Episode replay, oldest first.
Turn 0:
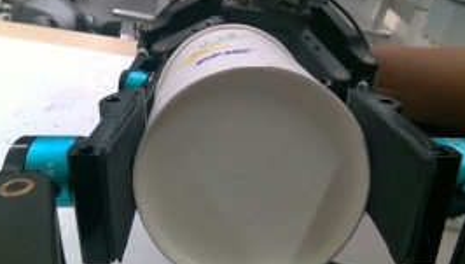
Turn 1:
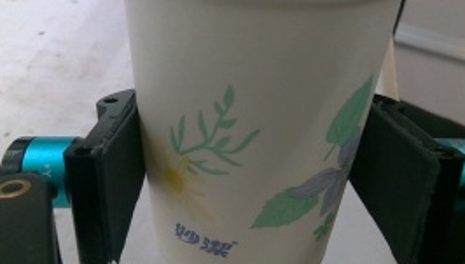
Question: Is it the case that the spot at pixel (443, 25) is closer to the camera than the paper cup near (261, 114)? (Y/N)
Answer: N

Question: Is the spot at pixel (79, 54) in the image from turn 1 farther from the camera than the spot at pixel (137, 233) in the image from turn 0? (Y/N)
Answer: N

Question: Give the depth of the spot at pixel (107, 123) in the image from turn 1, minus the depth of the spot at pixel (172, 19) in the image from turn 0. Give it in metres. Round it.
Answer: -0.13

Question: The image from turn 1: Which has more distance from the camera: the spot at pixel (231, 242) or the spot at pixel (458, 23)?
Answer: spot at pixel (458, 23)

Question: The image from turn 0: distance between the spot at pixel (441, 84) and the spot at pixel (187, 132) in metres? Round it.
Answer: 0.30

